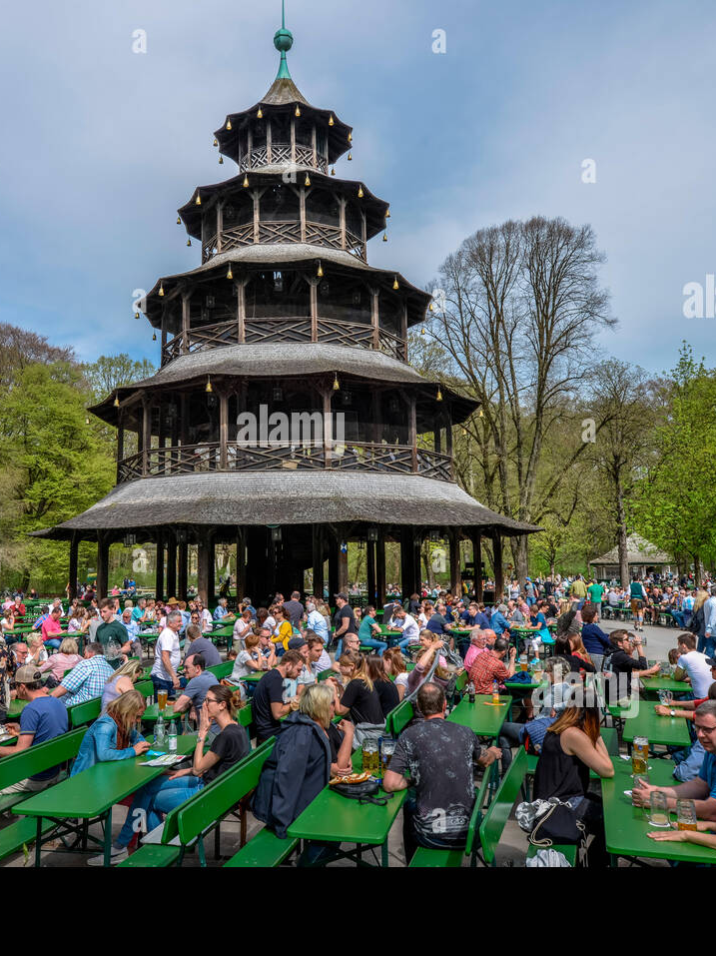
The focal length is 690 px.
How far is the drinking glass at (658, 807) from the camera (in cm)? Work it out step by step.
Edges: (658, 790), (659, 829)
Real size: about 26.9 cm
Apparent size = sqrt((659 - 658)^2 + (829 - 790)^2) = 39 px
Depth = focal length * real size / apparent size = 690 * 26.9 / 39 = 475.9 cm
